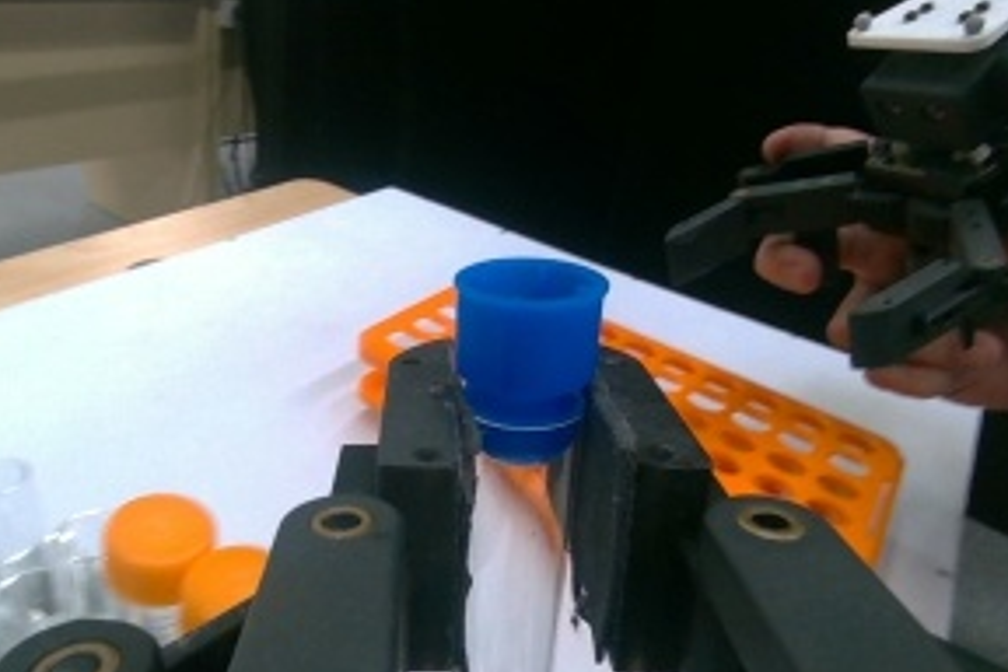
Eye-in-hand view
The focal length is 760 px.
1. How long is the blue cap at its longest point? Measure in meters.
approx. 0.027 metres
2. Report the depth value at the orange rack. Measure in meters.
approx. 0.338 metres
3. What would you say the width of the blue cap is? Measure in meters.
approx. 0.017 metres
